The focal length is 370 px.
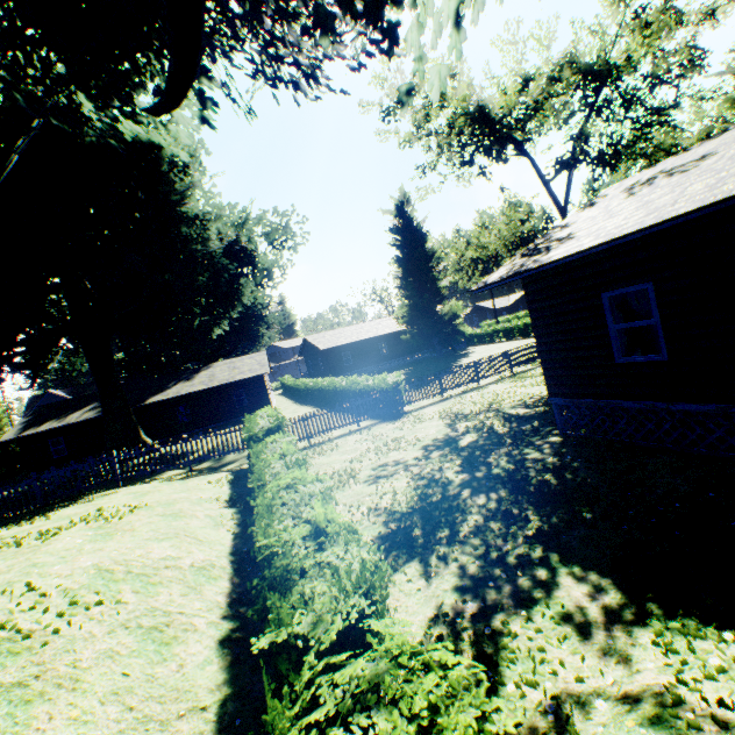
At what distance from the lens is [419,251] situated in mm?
42627

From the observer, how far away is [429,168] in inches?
854

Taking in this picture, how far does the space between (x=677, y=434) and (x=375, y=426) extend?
11.4 meters

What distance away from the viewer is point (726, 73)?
23.4m

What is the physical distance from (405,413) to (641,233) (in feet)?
43.2

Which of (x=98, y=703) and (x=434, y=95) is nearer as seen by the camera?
(x=98, y=703)

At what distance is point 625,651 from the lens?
12.7ft

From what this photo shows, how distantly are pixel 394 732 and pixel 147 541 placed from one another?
713 centimetres

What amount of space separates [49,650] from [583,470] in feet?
30.4

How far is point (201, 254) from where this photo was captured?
22.1m

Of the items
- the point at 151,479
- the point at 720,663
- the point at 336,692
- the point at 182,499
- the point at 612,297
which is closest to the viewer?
the point at 336,692

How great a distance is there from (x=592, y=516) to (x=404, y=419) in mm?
11092

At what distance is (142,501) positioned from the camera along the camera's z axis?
9988 mm

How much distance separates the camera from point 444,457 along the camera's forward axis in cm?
1079

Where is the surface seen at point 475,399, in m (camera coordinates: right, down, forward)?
(5.06, 1.53, 17.48)

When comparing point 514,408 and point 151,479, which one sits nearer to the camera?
point 514,408

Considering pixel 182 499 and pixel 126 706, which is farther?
pixel 182 499

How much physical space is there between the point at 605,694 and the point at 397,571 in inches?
125

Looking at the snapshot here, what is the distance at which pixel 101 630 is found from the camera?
16.6 ft

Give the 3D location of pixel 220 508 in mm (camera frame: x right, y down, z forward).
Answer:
(-3895, 3760, 9852)

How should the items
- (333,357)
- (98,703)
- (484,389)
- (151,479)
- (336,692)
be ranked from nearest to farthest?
(336,692), (98,703), (151,479), (484,389), (333,357)

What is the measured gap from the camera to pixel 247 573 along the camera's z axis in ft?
23.4

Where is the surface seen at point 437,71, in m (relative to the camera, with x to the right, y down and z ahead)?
(1.31, -5.47, 6.90)
